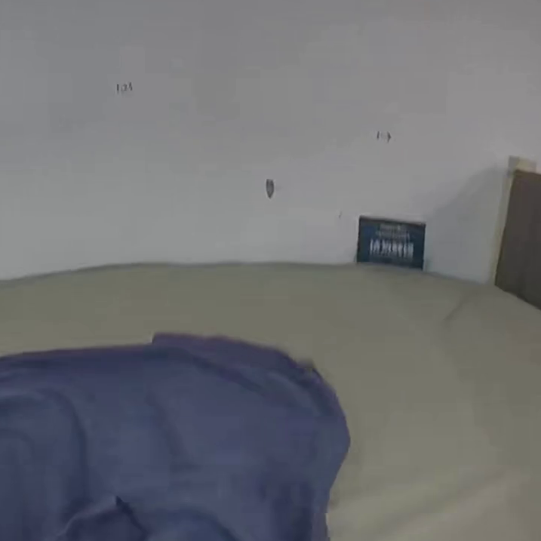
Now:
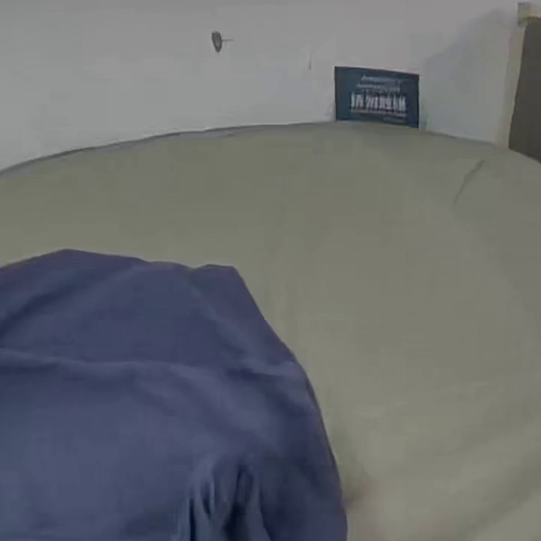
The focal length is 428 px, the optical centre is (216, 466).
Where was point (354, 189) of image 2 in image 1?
[367, 318]
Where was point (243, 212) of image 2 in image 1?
[287, 329]
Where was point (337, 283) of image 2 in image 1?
[353, 378]
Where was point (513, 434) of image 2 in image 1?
[466, 464]
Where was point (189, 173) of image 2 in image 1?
[244, 296]
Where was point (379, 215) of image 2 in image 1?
[384, 337]
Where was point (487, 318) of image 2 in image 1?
[453, 401]
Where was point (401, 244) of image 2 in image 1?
[398, 356]
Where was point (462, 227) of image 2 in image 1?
[444, 346]
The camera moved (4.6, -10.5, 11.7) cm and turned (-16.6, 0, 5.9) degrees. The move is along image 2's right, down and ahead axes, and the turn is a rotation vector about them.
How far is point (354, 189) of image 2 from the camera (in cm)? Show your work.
Match in image 1: (367, 318)
Lens distortion: too large to triangulate
Estimated depth: about 40.9 cm
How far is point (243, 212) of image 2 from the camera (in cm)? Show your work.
Match in image 1: (287, 329)
Lens distortion: too large to triangulate
Estimated depth: about 39.3 cm
